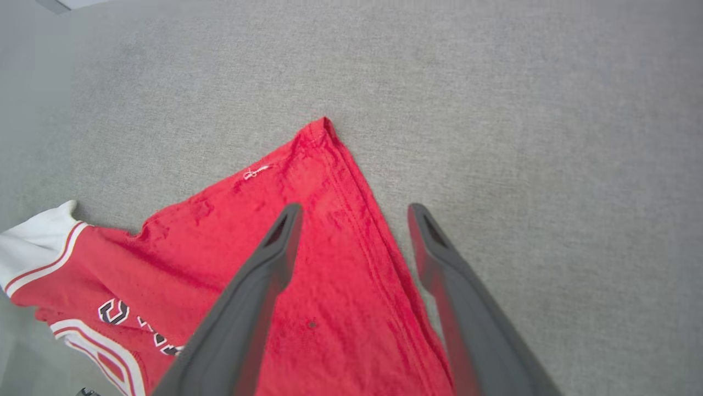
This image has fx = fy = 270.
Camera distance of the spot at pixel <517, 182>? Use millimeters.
195 mm
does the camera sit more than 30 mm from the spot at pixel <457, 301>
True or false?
true
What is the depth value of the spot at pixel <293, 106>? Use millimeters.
250 mm
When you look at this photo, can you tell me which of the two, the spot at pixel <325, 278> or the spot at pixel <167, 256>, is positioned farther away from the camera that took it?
the spot at pixel <167, 256>
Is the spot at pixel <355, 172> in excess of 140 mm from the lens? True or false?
true
